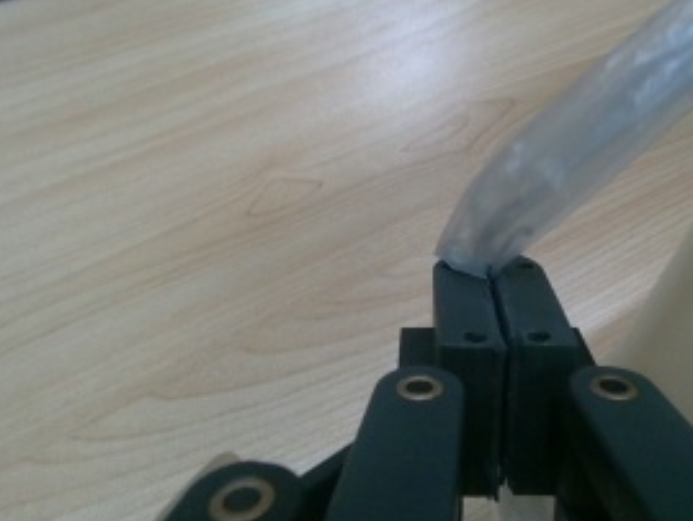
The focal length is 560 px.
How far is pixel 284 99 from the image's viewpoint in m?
0.255

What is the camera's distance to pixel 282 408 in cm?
17.4

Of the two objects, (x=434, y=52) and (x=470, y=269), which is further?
(x=434, y=52)

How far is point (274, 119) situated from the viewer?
248 mm

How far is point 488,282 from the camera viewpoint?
111mm

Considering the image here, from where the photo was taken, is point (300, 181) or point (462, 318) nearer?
point (462, 318)

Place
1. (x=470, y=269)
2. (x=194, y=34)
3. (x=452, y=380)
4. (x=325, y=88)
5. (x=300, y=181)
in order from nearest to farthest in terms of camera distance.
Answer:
(x=452, y=380), (x=470, y=269), (x=300, y=181), (x=325, y=88), (x=194, y=34)

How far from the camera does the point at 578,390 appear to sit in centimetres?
6.9

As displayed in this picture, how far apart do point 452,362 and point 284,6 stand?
264 mm

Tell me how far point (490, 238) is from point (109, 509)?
12.7cm

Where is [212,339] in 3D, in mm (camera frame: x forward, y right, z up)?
(189, -43, -26)

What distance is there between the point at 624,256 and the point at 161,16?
24.8 cm

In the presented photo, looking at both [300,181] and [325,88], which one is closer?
[300,181]

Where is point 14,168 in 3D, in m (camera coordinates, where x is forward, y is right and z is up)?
(0.237, -0.127, 0.036)

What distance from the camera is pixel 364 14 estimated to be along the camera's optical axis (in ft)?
0.952

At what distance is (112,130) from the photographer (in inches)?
9.75

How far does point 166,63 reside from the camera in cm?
27.2

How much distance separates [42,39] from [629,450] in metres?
0.311

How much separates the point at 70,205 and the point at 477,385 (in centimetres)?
19.3

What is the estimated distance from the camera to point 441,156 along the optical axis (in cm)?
23.1

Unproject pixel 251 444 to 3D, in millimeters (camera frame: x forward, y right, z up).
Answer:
(169, -27, -54)

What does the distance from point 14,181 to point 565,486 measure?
0.232 m

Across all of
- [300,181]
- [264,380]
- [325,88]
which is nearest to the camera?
[264,380]
